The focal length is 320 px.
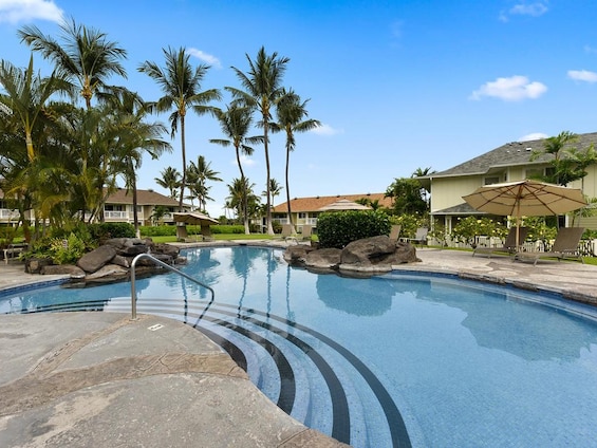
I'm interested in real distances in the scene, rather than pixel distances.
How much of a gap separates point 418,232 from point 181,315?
1329 centimetres

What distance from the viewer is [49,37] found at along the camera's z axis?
14300mm

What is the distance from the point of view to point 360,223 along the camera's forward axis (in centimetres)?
1105

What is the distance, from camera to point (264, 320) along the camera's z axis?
4.98 meters

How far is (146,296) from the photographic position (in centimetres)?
671

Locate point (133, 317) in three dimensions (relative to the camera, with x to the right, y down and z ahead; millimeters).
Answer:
(-2080, 1176, 3929)

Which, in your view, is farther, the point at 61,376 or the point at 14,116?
the point at 14,116

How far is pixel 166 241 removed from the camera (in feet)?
70.7

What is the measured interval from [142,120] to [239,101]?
1499 centimetres

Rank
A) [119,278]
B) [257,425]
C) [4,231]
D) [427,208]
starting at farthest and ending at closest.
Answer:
[427,208]
[4,231]
[119,278]
[257,425]

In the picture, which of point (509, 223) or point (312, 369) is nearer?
point (312, 369)

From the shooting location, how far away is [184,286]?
7.70m

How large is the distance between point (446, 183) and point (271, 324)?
19340mm

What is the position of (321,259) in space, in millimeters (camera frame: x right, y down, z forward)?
(743, 1150, 10421)

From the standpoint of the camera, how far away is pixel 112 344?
3.07 metres

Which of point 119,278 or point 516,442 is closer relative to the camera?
point 516,442

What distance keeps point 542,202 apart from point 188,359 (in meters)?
11.4

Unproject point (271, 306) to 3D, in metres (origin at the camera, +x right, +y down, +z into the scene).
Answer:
(-0.51, 1.52, 5.84)

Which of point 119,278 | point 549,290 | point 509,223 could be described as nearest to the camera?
point 549,290

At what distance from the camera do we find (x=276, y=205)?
1974 inches

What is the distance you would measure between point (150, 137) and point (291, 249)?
684 centimetres

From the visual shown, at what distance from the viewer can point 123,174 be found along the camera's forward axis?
1201 centimetres

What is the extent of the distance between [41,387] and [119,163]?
10.9 meters
